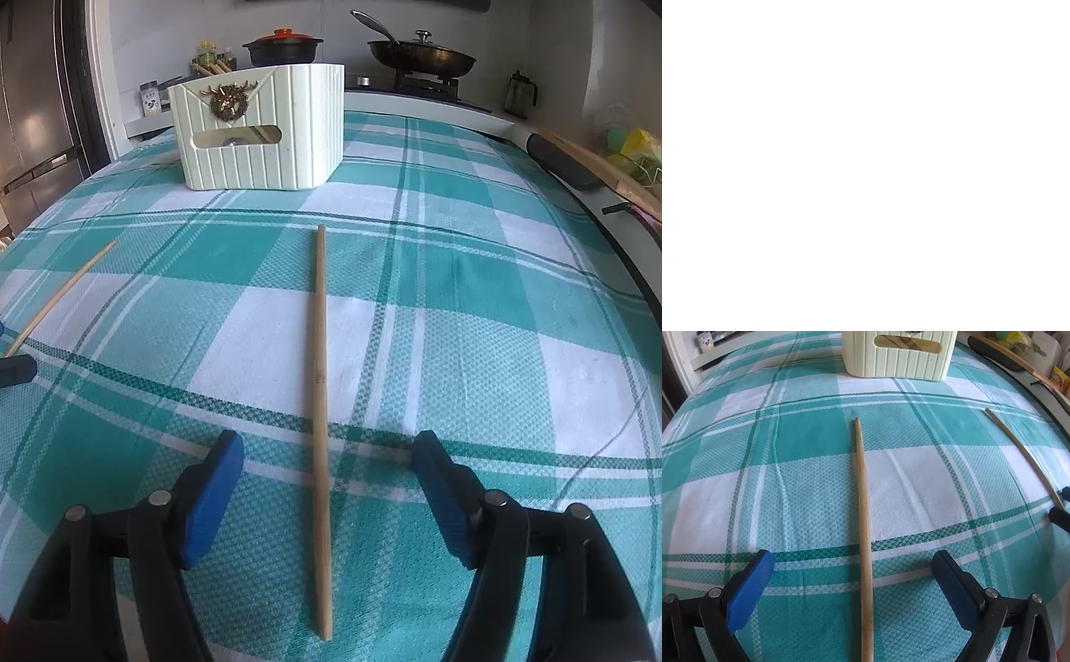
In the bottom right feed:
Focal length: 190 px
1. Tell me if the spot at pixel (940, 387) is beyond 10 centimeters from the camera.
Yep.
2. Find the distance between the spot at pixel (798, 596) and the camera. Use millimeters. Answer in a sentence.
The spot at pixel (798, 596) appears at a camera distance of 95 millimeters.
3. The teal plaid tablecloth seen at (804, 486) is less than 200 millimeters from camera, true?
Yep.
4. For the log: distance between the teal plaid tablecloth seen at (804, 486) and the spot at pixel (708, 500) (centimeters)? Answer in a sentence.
The vector from the teal plaid tablecloth seen at (804, 486) to the spot at pixel (708, 500) has a length of 9.0 centimeters.
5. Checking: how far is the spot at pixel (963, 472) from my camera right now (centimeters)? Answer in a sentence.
Along the camera's viewing axis, the spot at pixel (963, 472) is 14.8 centimeters out.
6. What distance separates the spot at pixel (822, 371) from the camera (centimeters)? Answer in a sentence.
The range from the camera to the spot at pixel (822, 371) is 23.8 centimeters.
